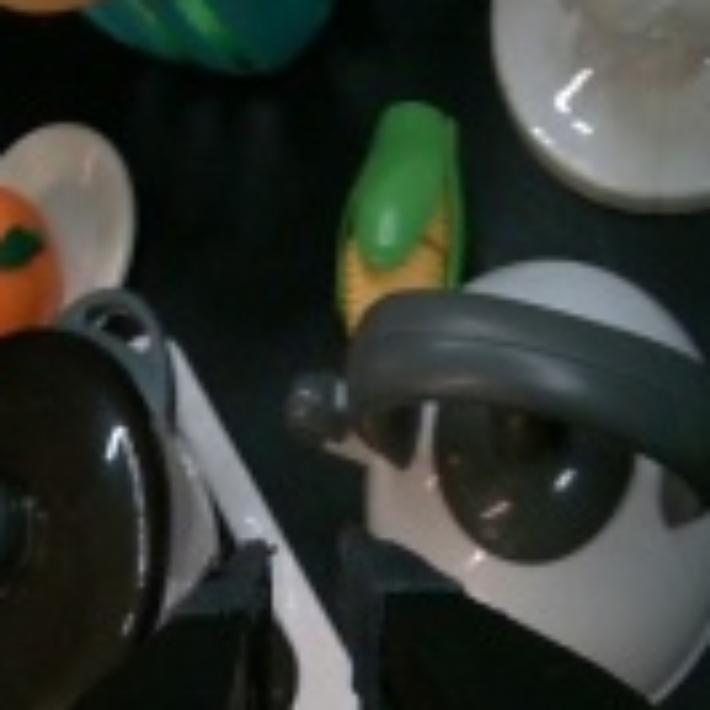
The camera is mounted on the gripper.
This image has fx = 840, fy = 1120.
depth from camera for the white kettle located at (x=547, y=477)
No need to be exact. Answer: approximately 0.24 meters
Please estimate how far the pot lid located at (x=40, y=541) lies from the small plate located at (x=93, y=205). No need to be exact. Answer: approximately 0.18 meters
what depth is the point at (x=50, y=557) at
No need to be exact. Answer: approximately 0.25 meters
